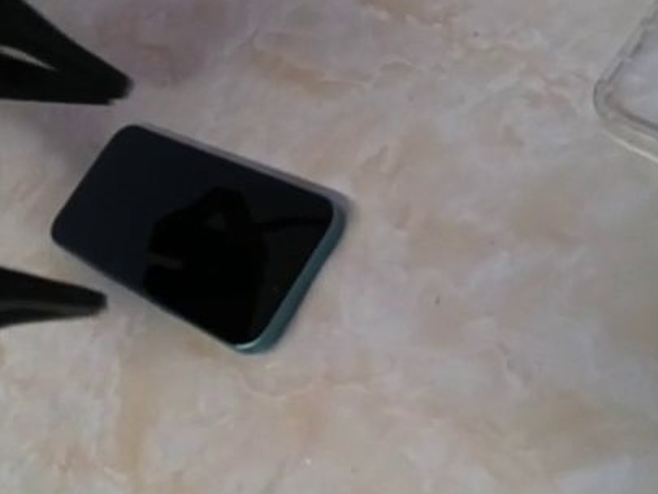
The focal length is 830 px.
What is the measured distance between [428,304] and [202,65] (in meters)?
0.186

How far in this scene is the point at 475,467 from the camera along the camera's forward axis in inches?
10.41

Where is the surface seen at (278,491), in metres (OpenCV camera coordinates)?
(-0.018, 0.088, 0.290)

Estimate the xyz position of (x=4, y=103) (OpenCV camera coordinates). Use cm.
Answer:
(-19.6, -8.7, 47.5)

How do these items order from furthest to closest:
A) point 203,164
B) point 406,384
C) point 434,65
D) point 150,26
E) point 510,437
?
1. point 150,26
2. point 203,164
3. point 434,65
4. point 406,384
5. point 510,437

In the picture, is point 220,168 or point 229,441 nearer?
point 229,441

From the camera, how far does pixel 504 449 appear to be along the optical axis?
26.2 cm

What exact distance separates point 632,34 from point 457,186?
91 mm

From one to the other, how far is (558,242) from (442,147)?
0.212 feet

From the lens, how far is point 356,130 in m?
0.346

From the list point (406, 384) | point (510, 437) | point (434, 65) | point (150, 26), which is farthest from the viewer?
point (150, 26)

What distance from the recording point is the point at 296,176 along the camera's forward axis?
0.350 meters

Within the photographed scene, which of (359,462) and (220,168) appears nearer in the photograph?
(359,462)

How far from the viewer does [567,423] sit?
257mm

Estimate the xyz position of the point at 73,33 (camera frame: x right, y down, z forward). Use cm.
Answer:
(-15.2, -12.8, 47.4)

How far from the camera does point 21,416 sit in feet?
1.174

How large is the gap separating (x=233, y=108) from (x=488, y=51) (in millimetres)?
122

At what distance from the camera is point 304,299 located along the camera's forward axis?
1.052 feet

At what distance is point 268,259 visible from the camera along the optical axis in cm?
32.7

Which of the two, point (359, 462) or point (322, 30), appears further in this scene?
point (322, 30)

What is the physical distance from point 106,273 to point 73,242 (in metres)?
0.030

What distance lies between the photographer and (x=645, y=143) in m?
0.286

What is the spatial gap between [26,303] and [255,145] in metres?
0.132
